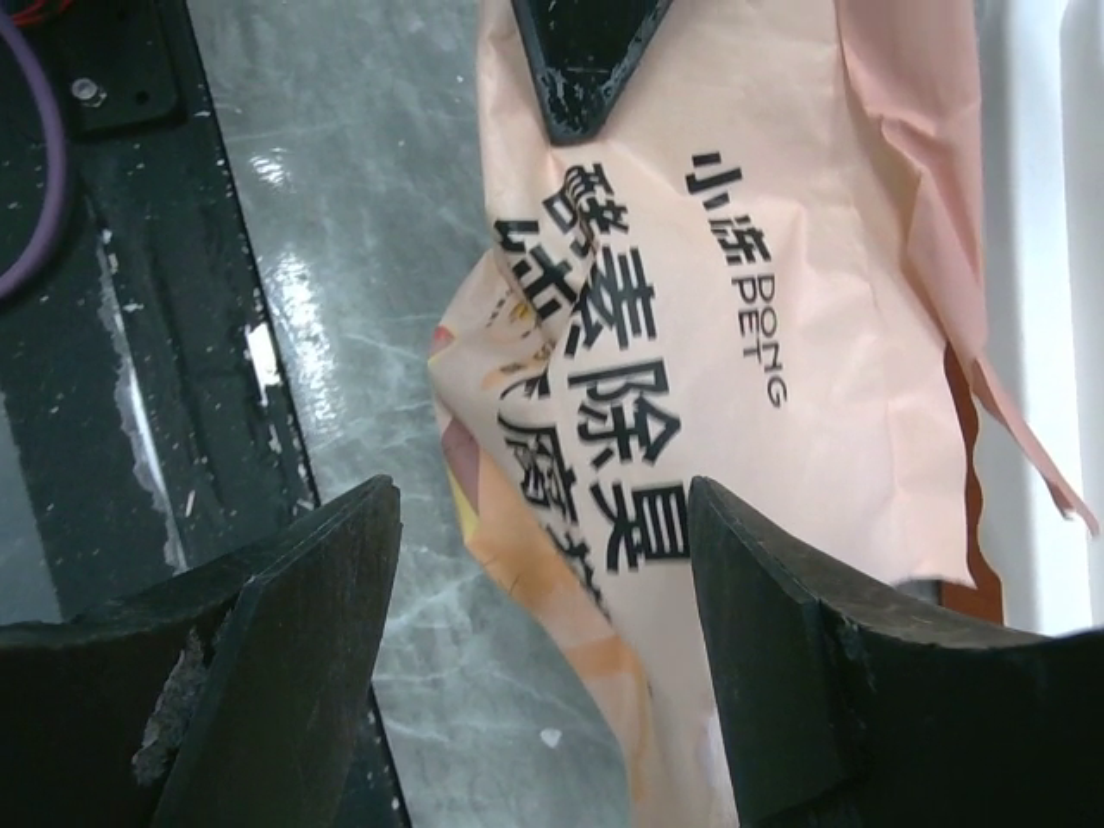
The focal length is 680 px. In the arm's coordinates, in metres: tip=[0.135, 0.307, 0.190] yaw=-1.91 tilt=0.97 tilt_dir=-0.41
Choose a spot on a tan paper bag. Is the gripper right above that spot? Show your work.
Tan paper bag: at (721, 288)
Going straight down, the gripper lands at: (536, 492)
Offset right in the picture ~ 0.043 m
Offset up in the picture ~ 0.047 m
Picture right, in the arm's axes = (cos(yaw), sin(yaw)) = (cos(-1.91), sin(-1.91)) = (-0.333, -0.943)
Picture up, in the arm's axes = (-sin(yaw), cos(yaw)) = (0.943, -0.333)
Move = offset right * picture right + offset up * picture up = 0.043 * (-0.333, -0.943) + 0.047 * (0.943, -0.333) = (0.030, -0.056) m
Target = tip + move = (0.135, 0.307) + (0.030, -0.056) = (0.165, 0.251) m
Length of the move = sqrt(0.030**2 + (-0.056)**2) = 0.064 m
Lined up (within 0.02 m)? 0.064 >= 0.02, so no
